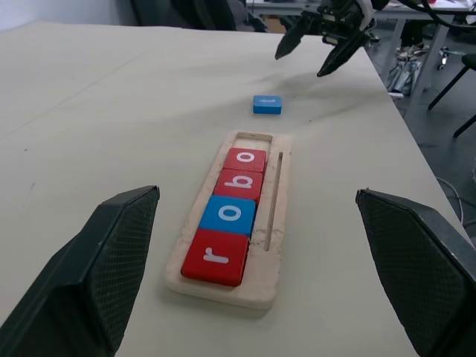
For moving the wooden tray located at x=255, y=293 to the blue block located at x=230, y=215, state the direction in the image: up or down. up
Considering only width, is the blue block located at x=230, y=215 too wide to pass between fingers opened to 7 cm? nope
